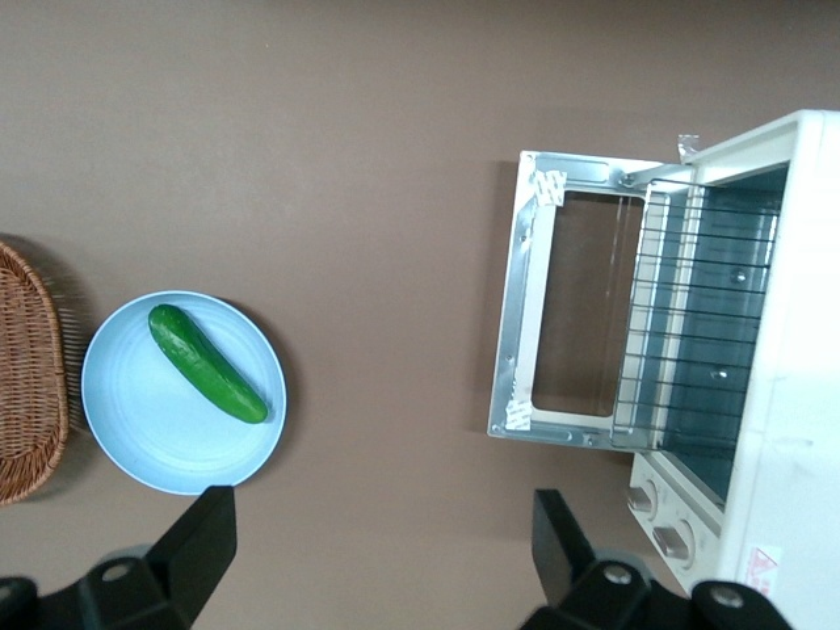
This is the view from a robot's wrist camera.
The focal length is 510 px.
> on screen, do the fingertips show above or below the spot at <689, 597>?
Above.
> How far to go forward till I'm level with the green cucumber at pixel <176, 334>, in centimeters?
36 cm.
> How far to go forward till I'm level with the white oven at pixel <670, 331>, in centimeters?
33 cm.
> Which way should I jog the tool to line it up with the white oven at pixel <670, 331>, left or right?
Right.
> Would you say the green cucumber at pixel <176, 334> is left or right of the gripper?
Left.
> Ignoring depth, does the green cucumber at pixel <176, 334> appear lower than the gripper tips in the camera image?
No.
